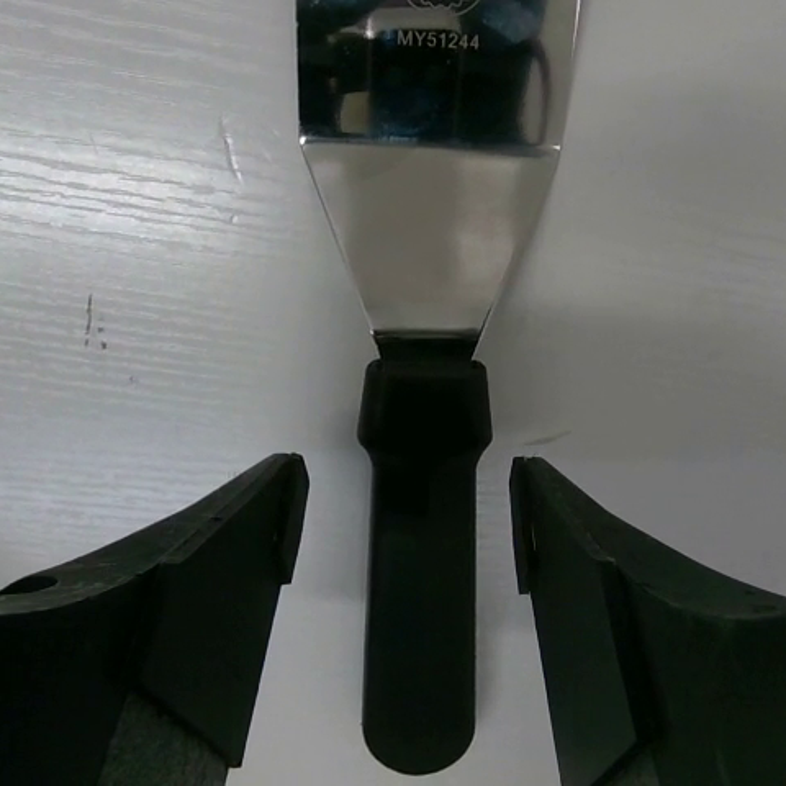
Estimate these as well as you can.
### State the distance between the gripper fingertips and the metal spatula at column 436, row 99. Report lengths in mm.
85

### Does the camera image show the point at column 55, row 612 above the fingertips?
no

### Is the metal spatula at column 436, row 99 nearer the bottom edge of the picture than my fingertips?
no

